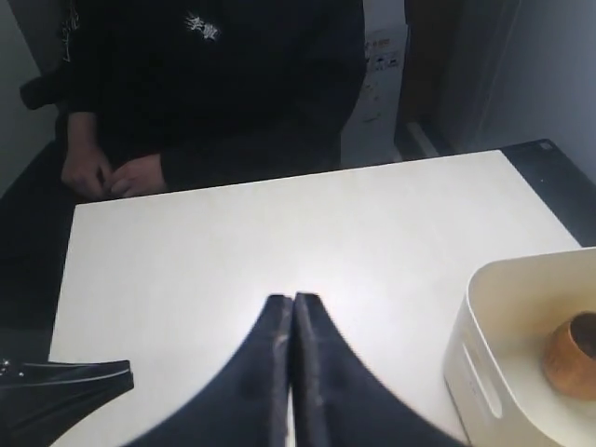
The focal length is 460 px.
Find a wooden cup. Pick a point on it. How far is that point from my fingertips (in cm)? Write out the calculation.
Where the fingertips would meet: pixel (294, 327), depth ≈ 12.0 cm
Wooden cup: pixel (570, 354), depth ≈ 45.7 cm
Ahead = object depth - fingertip depth = 45.7 - 12.0 = 33.7 cm
Right of the fingertips ≈ 27.1 cm
Down from the fingertips ≈ 11.5 cm
Total distance = √(ahead² + right² + down²) = √(33.7² + 27.1² + 11.5²) = 44.7 cm
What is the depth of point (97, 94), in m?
0.877
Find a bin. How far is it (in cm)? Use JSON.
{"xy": [484, 373], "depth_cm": 39.4}
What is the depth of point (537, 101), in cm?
120.2
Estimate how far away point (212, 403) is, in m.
0.070
